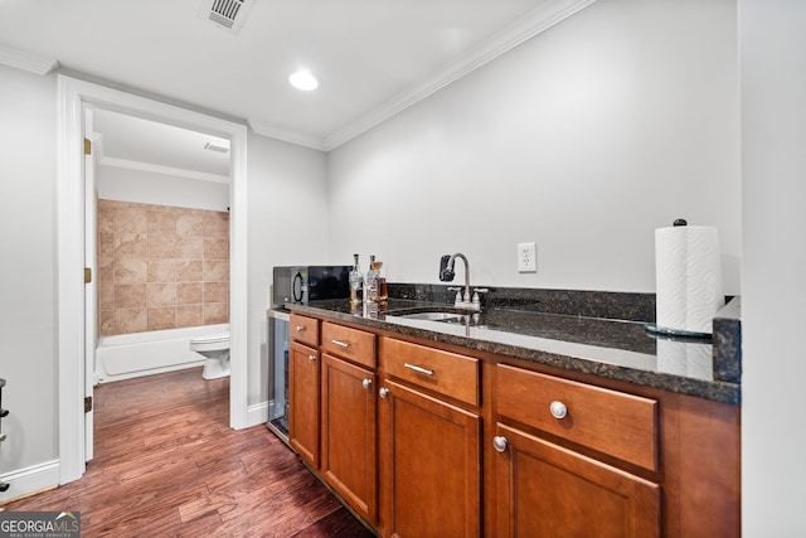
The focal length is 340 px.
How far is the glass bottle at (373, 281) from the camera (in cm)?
202.7
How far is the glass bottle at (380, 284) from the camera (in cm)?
213.3
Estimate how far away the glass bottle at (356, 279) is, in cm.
216.2
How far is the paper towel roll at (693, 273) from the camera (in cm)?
88.1
